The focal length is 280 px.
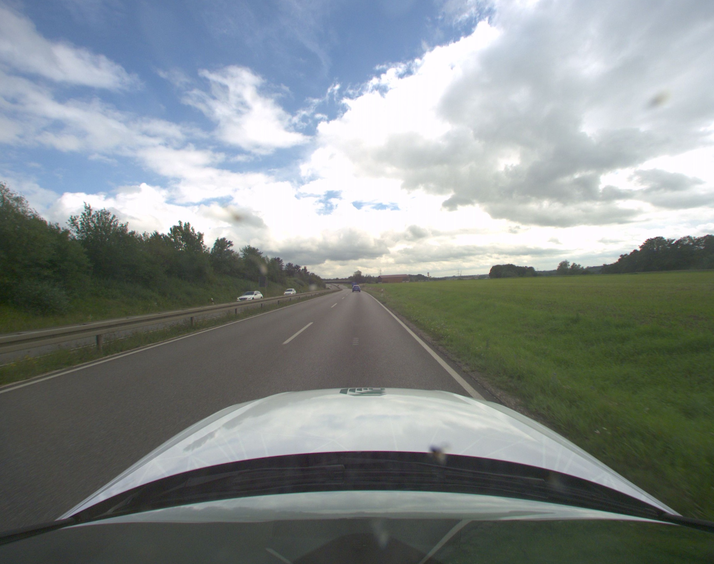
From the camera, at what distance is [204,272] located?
39.8 meters

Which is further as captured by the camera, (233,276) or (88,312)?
(233,276)

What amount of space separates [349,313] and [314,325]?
14.6ft

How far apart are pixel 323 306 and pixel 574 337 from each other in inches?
614

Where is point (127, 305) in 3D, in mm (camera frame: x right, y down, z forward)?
(-20661, 2069, 25071)

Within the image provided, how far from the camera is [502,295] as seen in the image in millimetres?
18808

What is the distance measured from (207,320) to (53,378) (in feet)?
29.9

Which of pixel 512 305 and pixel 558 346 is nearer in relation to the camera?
pixel 558 346

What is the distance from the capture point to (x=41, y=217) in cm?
1825

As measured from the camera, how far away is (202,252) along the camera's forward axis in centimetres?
4182

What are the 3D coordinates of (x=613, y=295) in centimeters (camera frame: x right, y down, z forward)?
(1431, 73, 1539)

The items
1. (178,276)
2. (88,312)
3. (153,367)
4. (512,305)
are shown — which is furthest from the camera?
(178,276)

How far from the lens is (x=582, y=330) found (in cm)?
734

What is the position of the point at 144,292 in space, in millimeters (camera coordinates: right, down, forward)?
(-21180, 1017, 27693)

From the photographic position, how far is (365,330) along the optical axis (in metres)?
9.05

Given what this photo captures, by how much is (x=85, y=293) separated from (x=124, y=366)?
24645 millimetres

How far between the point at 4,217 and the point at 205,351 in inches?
793

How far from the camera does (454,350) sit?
20.6 feet

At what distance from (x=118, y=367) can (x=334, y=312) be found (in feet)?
34.2

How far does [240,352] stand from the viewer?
651 cm

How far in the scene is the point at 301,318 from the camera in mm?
12873

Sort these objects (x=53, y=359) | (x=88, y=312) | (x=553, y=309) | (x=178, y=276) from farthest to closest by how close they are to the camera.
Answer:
(x=178, y=276) → (x=88, y=312) → (x=553, y=309) → (x=53, y=359)

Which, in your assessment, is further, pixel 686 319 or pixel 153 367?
pixel 686 319
